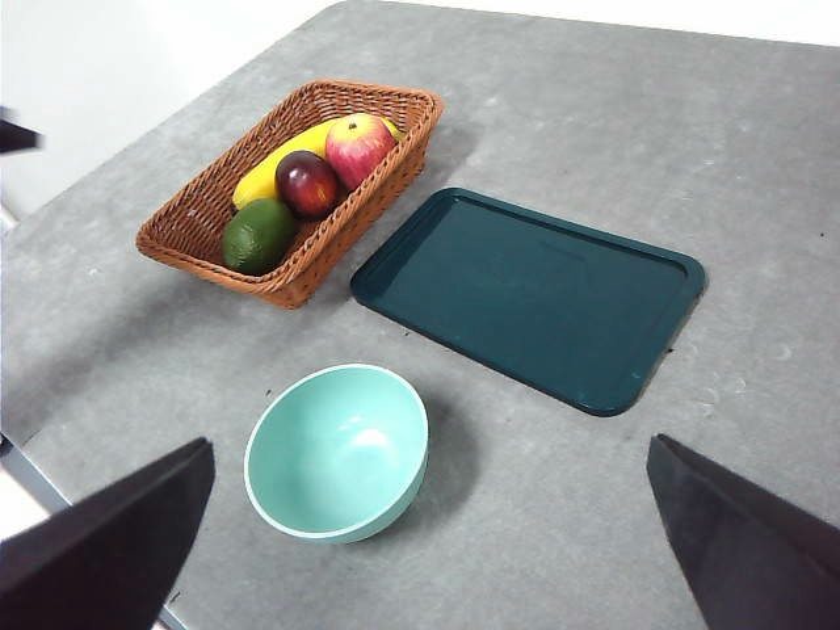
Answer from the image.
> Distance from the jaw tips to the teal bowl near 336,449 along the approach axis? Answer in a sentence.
Measured along the approach axis, the fingertips are short of the teal bowl near 336,449 by 25.7 centimetres.
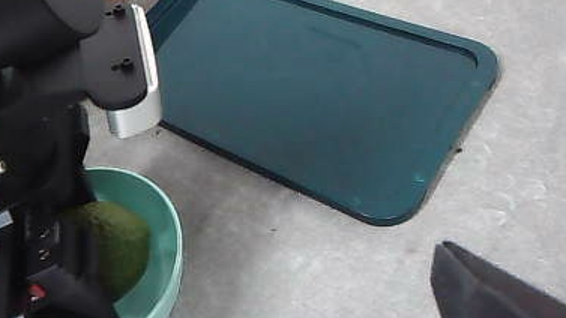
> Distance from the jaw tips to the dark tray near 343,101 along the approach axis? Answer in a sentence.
Measured along the approach axis, the fingertips are short of the dark tray near 343,101 by 33.7 centimetres.
